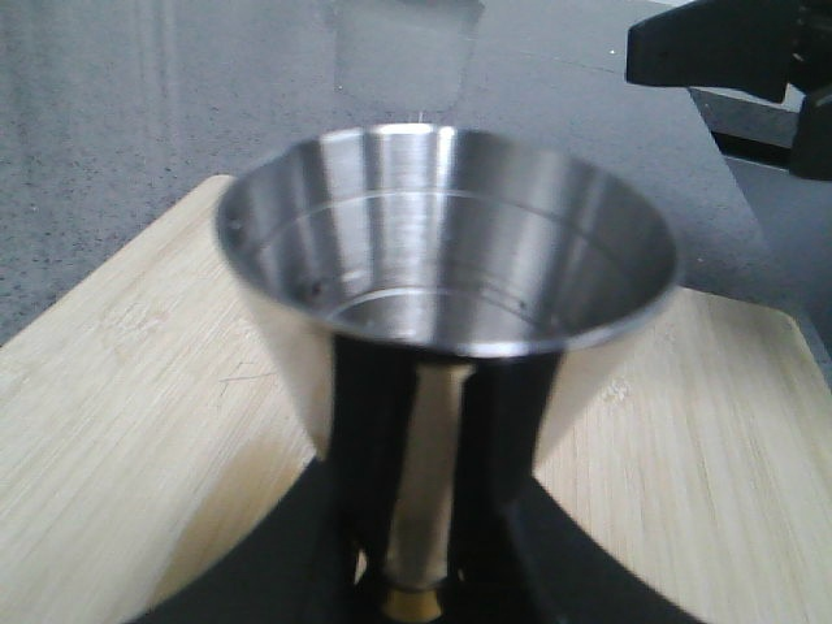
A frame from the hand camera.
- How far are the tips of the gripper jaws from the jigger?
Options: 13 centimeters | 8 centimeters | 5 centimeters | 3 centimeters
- 5 centimeters
